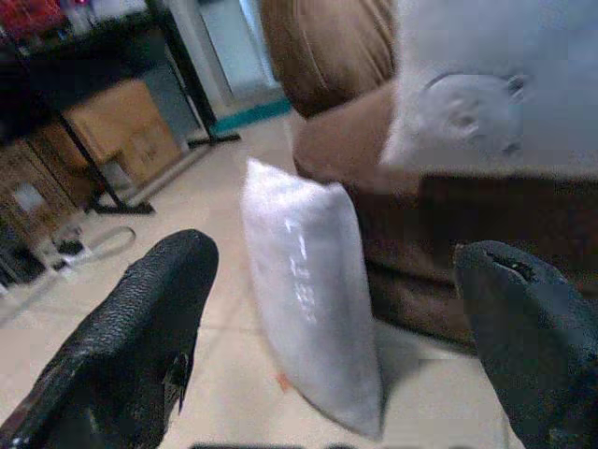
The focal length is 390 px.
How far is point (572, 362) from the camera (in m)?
0.061
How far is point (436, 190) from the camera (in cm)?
44.3
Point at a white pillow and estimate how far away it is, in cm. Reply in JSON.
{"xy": [314, 291], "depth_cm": 50.1}
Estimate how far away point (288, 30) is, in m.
0.650
